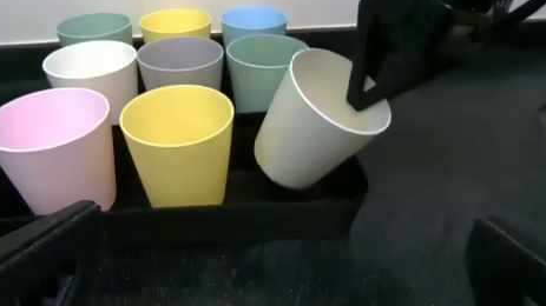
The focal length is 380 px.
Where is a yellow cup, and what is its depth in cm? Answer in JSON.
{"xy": [177, 148], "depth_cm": 22.9}
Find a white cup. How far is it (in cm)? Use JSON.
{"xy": [303, 142], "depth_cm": 24.5}
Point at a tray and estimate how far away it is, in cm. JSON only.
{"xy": [191, 217], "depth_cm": 25.8}
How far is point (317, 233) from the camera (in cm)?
27.5
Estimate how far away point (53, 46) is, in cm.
45.5
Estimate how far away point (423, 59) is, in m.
0.192
